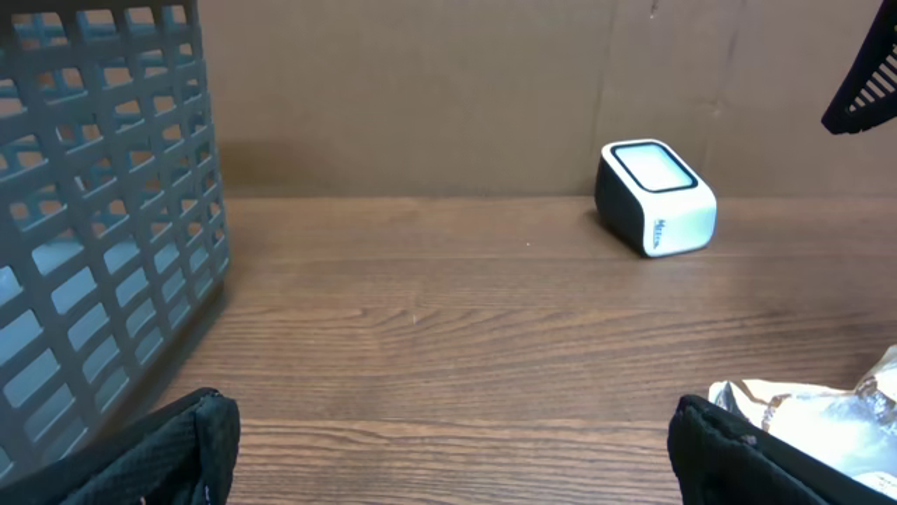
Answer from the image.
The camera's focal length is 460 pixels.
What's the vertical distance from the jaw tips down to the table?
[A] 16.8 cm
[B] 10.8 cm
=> [A] 16.8 cm
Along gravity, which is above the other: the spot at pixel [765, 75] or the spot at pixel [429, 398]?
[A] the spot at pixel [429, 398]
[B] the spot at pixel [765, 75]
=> [B] the spot at pixel [765, 75]
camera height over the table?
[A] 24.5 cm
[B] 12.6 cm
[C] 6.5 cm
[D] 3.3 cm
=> [A] 24.5 cm
